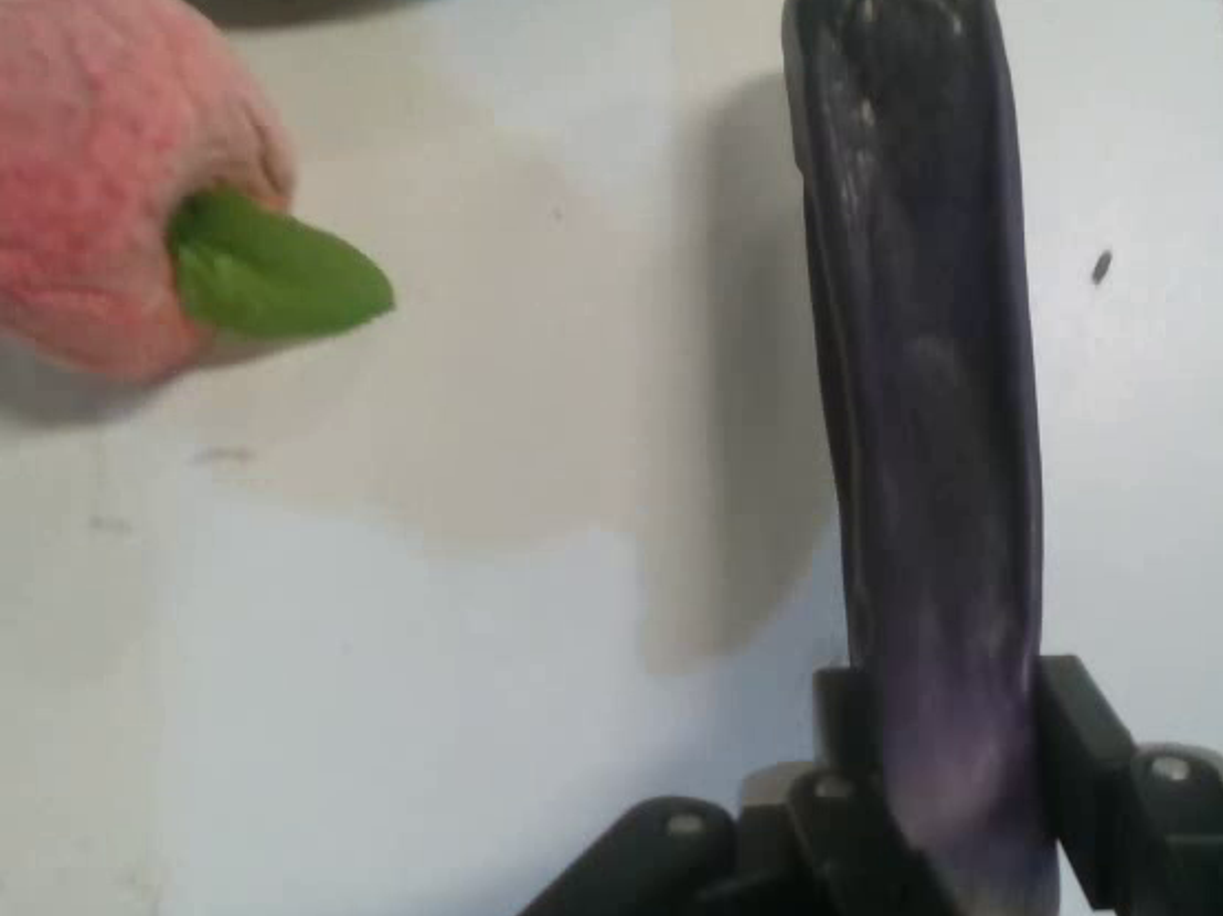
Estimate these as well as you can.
A person stands opposite the camera, facing it. Is 'reach left from the dark purple eggplant' the right advice for getting the green leaf? Answer: No.
If the green leaf were moved halfway toward the dark purple eggplant, would it then be left of the dark purple eggplant in the camera's view? Answer: Yes.
If the photo were rotated 90 degrees clockwise, which would be further right: the dark purple eggplant or the green leaf? Answer: The dark purple eggplant.
